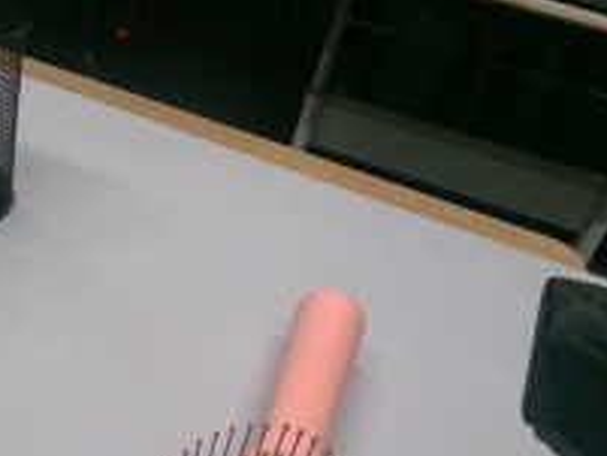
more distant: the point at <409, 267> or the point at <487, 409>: The point at <409, 267>.
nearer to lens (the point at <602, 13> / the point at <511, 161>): The point at <602, 13>.
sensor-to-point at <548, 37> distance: 43.8 inches.
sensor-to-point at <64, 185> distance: 14.3 inches.
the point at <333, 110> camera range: 71.5 inches.
